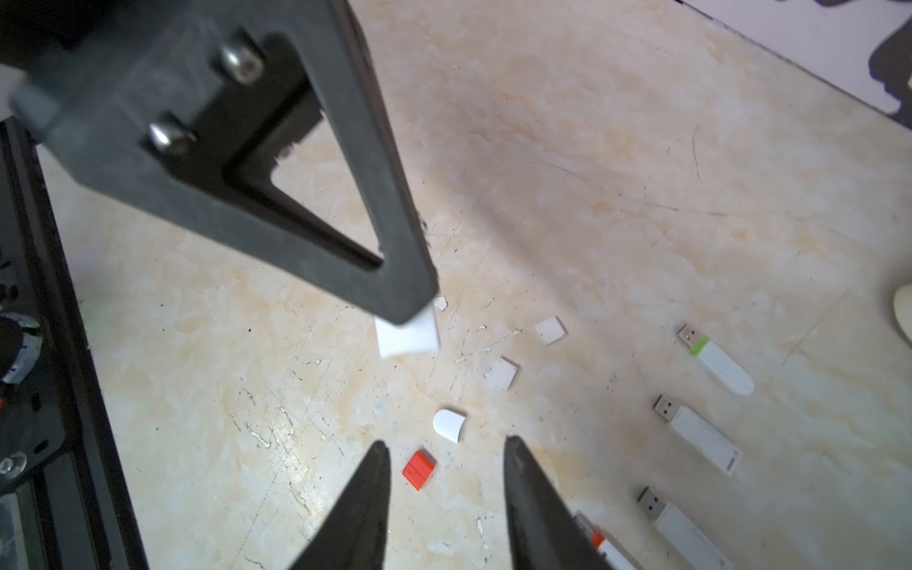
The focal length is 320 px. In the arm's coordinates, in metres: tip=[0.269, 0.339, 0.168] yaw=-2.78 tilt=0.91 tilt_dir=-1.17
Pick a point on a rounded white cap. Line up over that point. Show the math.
Rounded white cap: pixel (449, 426)
Spot straight below the gripper: (457, 446)
Gap right in the picture ≈ -0.005 m
Gap up in the picture ≈ 0.013 m
Picture right, in the arm's axes = (cos(yaw), sin(yaw)) = (cos(-2.78), sin(-2.78)) = (-0.935, -0.354)
Picture up, in the arm's axes = (-sin(yaw), cos(yaw)) = (0.354, -0.935)
Move = gap right · picture right + gap up · picture up = -0.005 · (-0.935, -0.354) + 0.013 · (0.354, -0.935) = (0.009, -0.010) m
Goal = tip + move = (0.269, 0.339) + (0.009, -0.010) = (0.278, 0.329) m
Length of the move = √(0.009² + (-0.010)²) = 0.013 m
Lined up before the move (within 0.02 m)? 0.013 < 0.02, so yes
